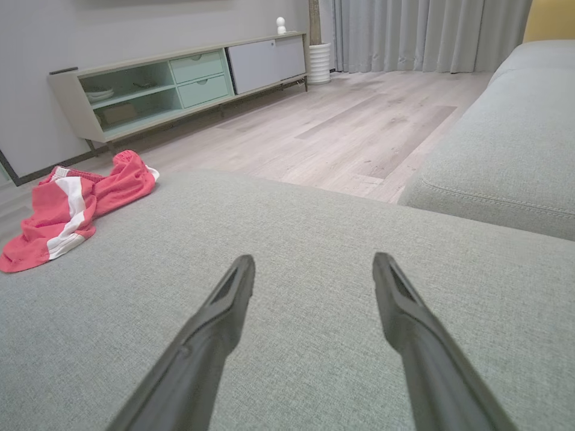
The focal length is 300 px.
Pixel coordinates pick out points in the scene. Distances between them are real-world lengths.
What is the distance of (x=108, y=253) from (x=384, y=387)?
13.42 inches

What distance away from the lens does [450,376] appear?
0.06 m

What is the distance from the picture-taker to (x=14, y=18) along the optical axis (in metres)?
1.65

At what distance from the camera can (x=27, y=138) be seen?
180.6cm

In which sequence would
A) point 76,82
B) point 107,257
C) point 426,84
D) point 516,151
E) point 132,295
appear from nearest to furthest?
point 132,295, point 107,257, point 516,151, point 76,82, point 426,84

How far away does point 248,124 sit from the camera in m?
2.25

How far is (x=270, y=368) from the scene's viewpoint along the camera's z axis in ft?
0.66

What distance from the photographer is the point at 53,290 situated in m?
0.33

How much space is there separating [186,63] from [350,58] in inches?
92.22

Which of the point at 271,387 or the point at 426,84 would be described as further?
the point at 426,84

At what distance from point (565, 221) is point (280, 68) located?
104.15 inches

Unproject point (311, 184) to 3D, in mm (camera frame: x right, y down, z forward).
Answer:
(106, -133, 1296)

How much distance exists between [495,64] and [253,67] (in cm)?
232.8

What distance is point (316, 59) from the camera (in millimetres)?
3087

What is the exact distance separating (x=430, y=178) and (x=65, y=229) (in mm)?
564

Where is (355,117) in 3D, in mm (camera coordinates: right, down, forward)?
(472, -678, 2077)

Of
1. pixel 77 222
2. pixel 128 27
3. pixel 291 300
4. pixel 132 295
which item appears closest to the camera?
pixel 291 300

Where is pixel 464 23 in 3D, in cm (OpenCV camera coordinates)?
(168.4, -183.7, 279.4)

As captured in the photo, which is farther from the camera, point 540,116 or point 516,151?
point 540,116

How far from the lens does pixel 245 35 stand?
106.44 inches

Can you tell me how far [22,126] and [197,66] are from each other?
1077 millimetres

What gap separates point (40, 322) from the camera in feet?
0.94

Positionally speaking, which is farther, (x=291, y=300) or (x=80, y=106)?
(x=80, y=106)
